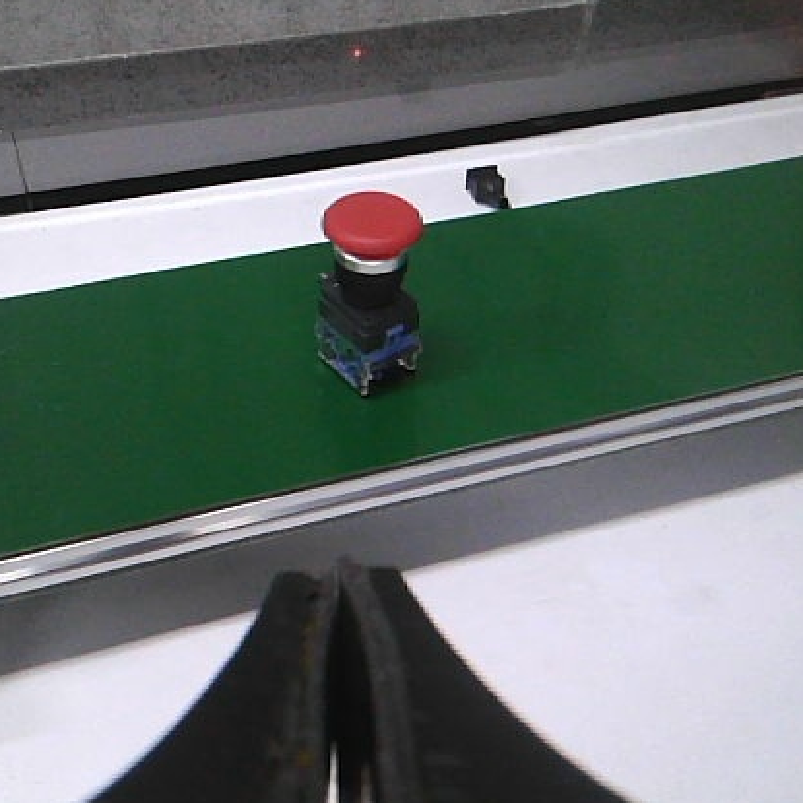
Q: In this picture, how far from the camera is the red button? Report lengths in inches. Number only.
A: 13
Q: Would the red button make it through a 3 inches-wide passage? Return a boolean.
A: true
